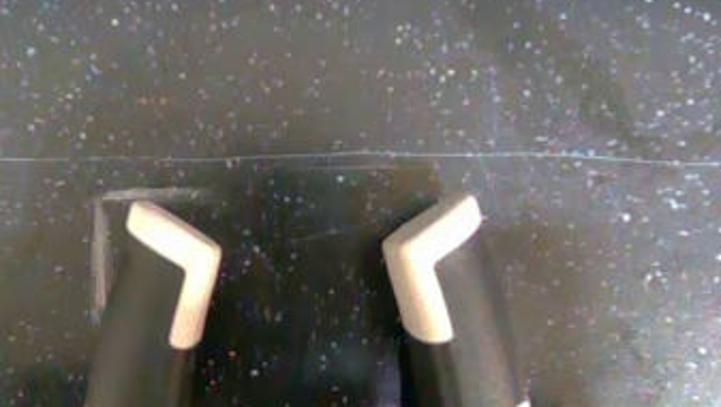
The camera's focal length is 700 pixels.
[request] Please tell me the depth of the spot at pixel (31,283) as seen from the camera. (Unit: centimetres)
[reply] Around 9.0 centimetres
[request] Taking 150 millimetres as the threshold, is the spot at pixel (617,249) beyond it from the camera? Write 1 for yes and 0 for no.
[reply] 0
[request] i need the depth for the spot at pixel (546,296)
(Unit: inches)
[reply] Around 4.0 inches
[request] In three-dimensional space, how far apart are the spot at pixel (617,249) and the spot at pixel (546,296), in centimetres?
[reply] Around 1.2 centimetres
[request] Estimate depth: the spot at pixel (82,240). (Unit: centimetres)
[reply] Around 9.1 centimetres
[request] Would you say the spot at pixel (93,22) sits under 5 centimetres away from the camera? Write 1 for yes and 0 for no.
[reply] 0
